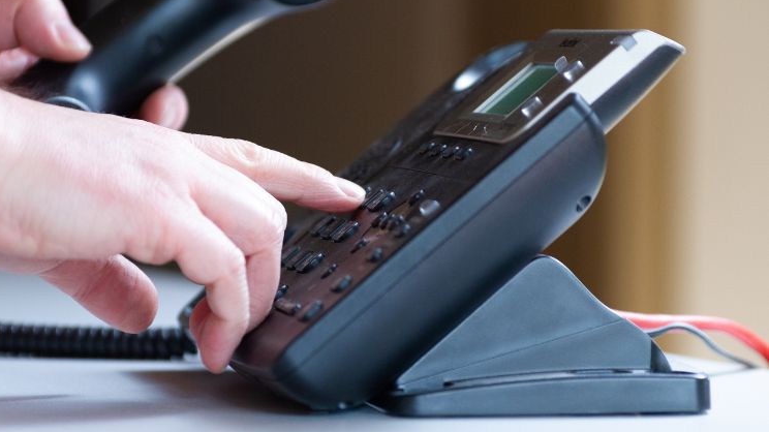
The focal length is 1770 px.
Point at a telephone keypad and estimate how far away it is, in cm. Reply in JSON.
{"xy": [361, 234], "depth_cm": 72.2}
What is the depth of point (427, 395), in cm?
68.9
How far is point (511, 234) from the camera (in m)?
0.69
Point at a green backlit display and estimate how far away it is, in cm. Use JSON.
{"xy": [517, 90], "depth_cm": 75.5}
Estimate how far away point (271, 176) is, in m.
0.73
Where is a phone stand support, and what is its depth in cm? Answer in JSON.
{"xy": [545, 359], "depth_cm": 70.3}
